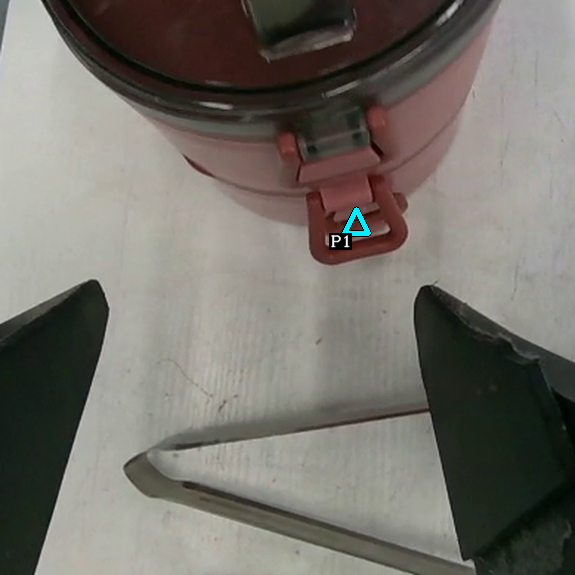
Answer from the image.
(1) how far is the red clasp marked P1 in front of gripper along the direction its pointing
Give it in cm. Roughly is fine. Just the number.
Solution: 7
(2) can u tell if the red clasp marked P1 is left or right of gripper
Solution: right
